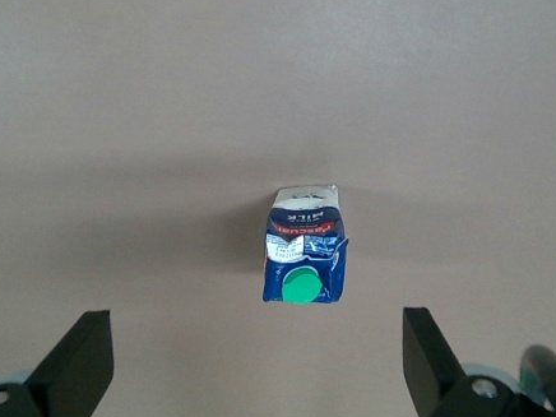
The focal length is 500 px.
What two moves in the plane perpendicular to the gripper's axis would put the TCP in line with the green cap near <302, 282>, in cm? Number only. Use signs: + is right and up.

2.4, -9.2

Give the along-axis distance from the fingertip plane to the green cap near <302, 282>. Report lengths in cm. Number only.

24.4

